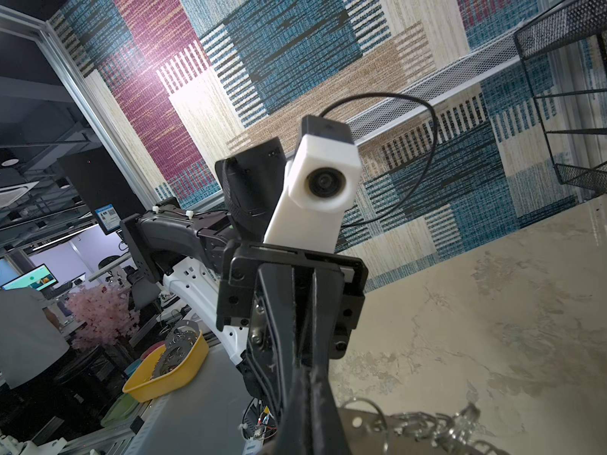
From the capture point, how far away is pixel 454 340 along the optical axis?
1.454ft

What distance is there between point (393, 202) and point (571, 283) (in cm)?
36.5

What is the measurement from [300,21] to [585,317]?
0.729 metres

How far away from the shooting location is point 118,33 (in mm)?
627

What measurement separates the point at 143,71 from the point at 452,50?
73.4 centimetres

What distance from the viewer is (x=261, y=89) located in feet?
2.058

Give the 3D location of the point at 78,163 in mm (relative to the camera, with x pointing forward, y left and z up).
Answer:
(752, 647, 173)

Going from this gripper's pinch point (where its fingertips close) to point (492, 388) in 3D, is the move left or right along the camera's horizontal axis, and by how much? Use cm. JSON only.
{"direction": "right", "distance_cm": 26.2}

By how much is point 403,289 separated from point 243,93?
601 mm

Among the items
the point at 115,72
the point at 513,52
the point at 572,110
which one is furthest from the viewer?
the point at 115,72

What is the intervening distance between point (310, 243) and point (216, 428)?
570mm

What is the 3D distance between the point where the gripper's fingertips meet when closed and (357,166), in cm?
8.6

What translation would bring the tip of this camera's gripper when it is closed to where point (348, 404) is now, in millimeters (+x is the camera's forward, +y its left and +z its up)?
(353, -77, -239)

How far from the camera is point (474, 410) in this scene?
13.15 inches

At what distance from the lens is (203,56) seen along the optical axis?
2.034 feet

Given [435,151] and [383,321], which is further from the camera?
[435,151]

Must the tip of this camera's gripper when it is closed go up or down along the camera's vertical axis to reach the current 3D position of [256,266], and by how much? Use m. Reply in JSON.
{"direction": "up", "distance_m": 0.026}

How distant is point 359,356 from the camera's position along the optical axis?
0.523m

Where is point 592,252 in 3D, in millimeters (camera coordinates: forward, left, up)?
(445, -517, -42)

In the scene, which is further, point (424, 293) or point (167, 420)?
point (167, 420)

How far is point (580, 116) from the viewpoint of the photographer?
543 mm

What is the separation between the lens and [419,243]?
70.4cm

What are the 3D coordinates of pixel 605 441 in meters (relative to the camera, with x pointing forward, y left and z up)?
(0.260, -0.314, -0.207)

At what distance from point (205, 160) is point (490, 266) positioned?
73.0 cm

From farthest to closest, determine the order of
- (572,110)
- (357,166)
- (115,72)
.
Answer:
(115,72) → (572,110) → (357,166)

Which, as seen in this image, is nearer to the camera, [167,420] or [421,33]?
[421,33]

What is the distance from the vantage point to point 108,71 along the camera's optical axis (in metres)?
0.658
